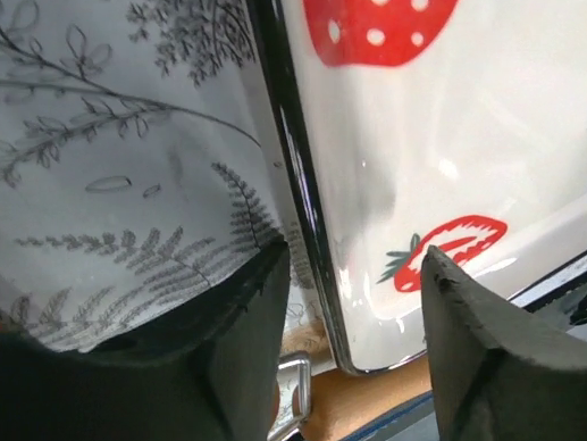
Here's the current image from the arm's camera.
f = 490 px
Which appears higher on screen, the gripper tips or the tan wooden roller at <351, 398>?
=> the gripper tips
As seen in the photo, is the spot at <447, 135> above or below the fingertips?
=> above
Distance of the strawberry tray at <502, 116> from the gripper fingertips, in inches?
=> around 2.5 in
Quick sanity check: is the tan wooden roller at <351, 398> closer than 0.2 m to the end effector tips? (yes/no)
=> yes
